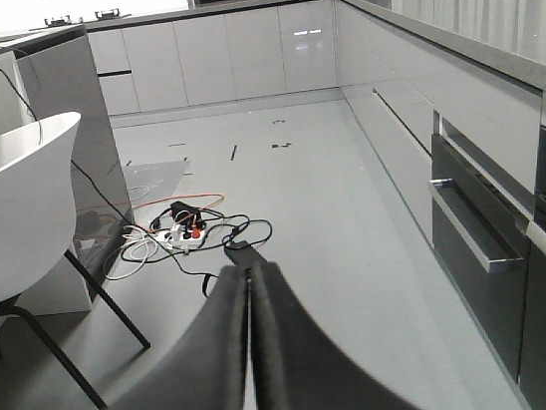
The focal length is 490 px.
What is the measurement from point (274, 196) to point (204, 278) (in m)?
0.717

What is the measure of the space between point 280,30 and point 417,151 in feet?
7.244

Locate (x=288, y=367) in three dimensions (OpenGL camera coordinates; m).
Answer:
(0.002, -0.024, -0.076)

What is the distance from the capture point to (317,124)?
3.342 m

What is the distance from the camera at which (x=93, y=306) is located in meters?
1.744

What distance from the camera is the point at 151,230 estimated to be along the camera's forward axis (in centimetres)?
220.1

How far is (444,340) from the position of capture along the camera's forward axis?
142.9cm

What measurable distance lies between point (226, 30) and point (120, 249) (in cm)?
212.6

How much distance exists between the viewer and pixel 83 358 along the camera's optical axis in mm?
1516

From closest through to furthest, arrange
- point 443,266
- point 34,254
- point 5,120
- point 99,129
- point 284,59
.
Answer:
point 34,254, point 5,120, point 443,266, point 99,129, point 284,59

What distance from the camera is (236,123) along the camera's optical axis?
3599 mm

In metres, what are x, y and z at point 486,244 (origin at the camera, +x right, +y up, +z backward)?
(0.459, -0.084, -1.104)

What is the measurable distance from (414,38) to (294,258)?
0.876 meters

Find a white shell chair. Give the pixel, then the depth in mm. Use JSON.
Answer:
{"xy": [10, 214], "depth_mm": 935}

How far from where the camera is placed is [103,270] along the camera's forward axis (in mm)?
1921

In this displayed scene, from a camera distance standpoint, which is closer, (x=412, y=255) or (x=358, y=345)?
(x=358, y=345)

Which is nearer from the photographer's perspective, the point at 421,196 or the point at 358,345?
the point at 358,345

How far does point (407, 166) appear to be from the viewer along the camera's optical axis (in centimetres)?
192.0
